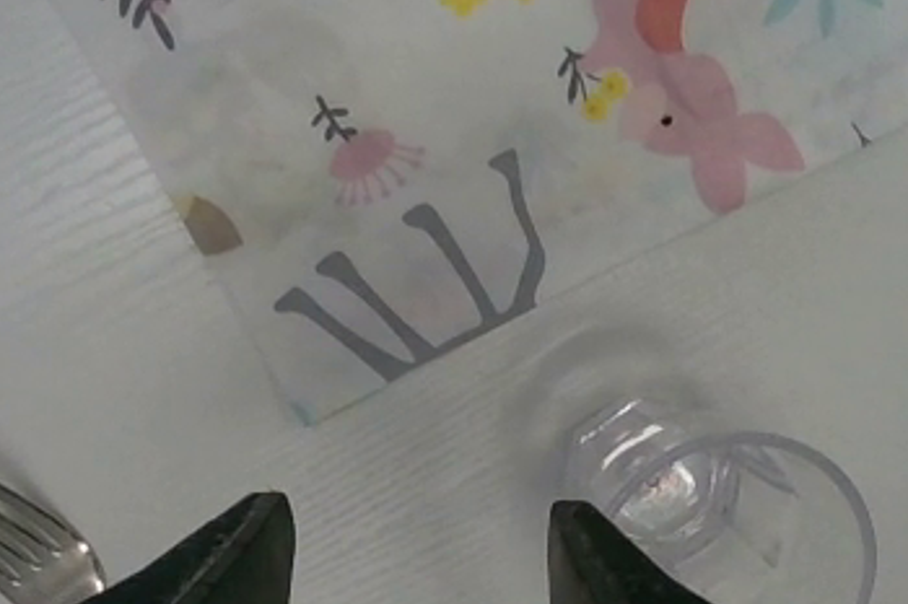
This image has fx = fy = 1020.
- Hey, is the cloth near (447, 37) at most 300 mm away from the gripper's fingertips if you measure in a straight line? (yes/no)
= Yes
- Which lateral direction decreases the gripper's distance from the silver fork near (9, 537)?
= left
- With the silver fork near (9, 537) as the fixed target, is the cloth near (447, 37) moved down or up in the image?
= down
